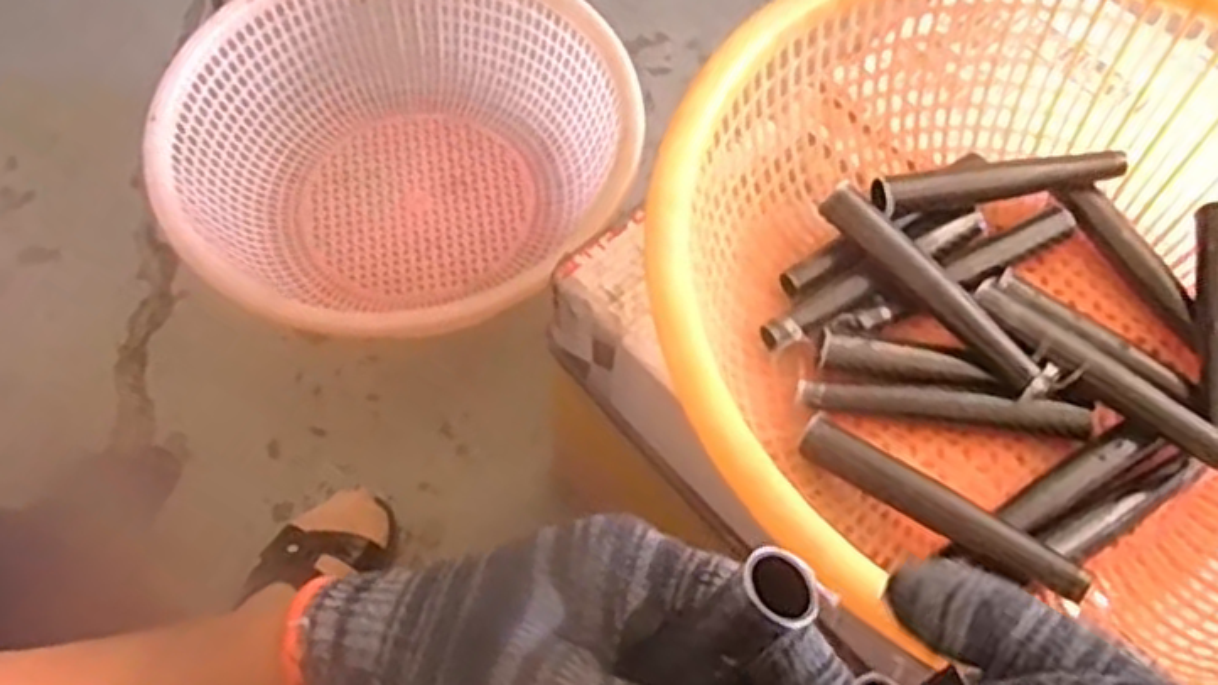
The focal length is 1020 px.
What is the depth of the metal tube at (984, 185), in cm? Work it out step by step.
Edges: (871, 201), (1127, 158)
Real span ≈ 15.0 cm
Span in the image = √((1127 - 871)² + (201 - 158)²) = 260 px
Depth = focal length · real span / span in the image = 1020 · 15.0 / 260 = 58.8 cm
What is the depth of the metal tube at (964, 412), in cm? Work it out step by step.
Edges: (797, 388), (1095, 422)
Real span ≈ 15.9 cm
Span in the image = √((1095 - 797)² + (422 - 388)²) = 300 px
Depth = focal length · real span / span in the image = 1020 · 15.9 / 300 = 54.1 cm
